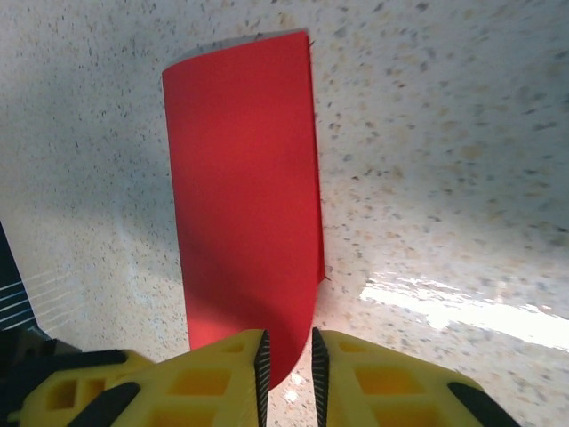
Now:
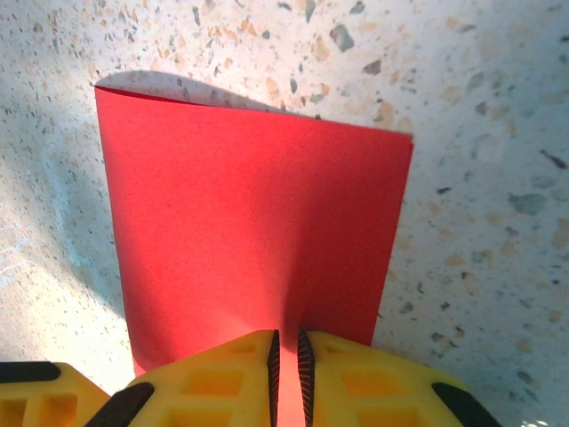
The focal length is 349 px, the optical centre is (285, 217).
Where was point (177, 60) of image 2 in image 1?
[196, 34]
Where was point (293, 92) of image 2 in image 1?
[247, 26]
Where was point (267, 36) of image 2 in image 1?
[233, 4]
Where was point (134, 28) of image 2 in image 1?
[174, 26]
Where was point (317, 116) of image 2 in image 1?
[258, 33]
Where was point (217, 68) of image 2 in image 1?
[214, 29]
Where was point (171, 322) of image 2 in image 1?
[206, 212]
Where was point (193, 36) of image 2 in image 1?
[202, 18]
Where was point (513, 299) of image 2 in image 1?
[351, 83]
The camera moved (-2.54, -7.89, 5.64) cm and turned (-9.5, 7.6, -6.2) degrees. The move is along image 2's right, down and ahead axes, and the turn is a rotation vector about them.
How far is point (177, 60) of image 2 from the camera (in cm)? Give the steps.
Same point in image 1: (196, 34)
Lens distortion: small
Without the rotation = (196, 34) rotated by (9.5, -7.6, 6.2) degrees = (158, -71)
Shift in y = -71 - 60 = -131 px
Pixels from centre = -71 - 217 = -288 px
Depth = (focal length * move down - pixels from centre * move ahead) / shift = (349 * (-7.89) - (-288) * 5.64) / (-131) = (-2753.61 - (-1624.32)) / (-131) = -1129.29 / (-131) = 8.6 cm
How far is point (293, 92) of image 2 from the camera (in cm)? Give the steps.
Same point in image 1: (247, 26)
Lens distortion: small
Without the rotation = (247, 26) rotated by (9.5, -7.6, 6.2) degrees = (219, -69)
Shift in y = -69 - 92 = -161 px
Pixels from centre = -69 - 217 = -286 px
Depth = (focal length * move down - pixels from centre * move ahead) / shift = (349 * (-7.89) - (-286) * 5.64) / (-161) = (-2753.61 - (-1613.04)) / (-161) = -1140.57 / (-161) = 7.1 cm
